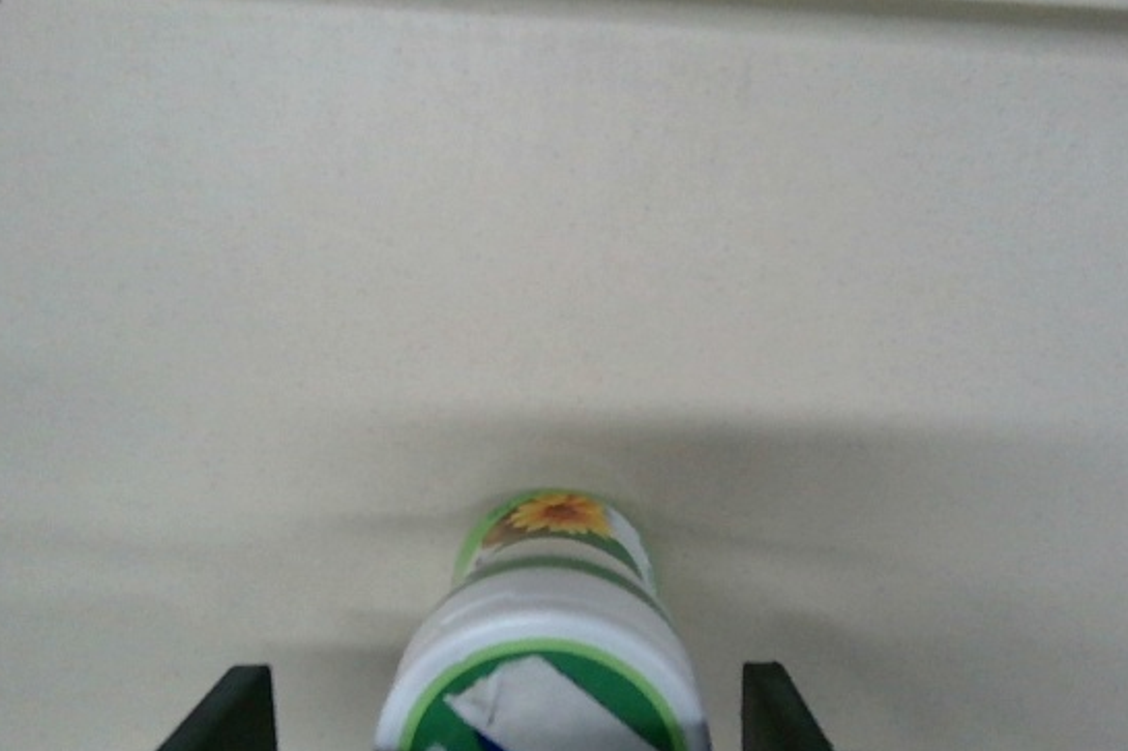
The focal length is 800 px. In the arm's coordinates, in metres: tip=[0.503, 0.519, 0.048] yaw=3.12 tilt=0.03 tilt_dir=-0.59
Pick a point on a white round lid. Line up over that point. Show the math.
White round lid: at (541, 729)
Going straight down, the gripper lands at: (512, 670)
Offset right in the image ≈ 0.007 m
Offset up in the image ≈ 0.004 m
Image right, in the arm's axes = (cos(yaw), sin(yaw)) = (cos(3.12), sin(3.12)) = (-1.000, 0.022)
Image up, in the arm's axes = (-sin(yaw), cos(yaw)) = (-0.022, -1.000)
Move = offset right × image right + offset up × image up = 0.007 × (-1.000, 0.022) + 0.004 × (-0.022, -1.000) = (-0.007, -0.004) m
Goal = tip + move = (0.503, 0.519) + (-0.007, -0.004) = (0.496, 0.515) m
Distance to move = √((-0.007)² + (-0.004)²) = 0.008 m
Lined up before moving (within 0.02 m)? 0.008 < 0.02, so yes
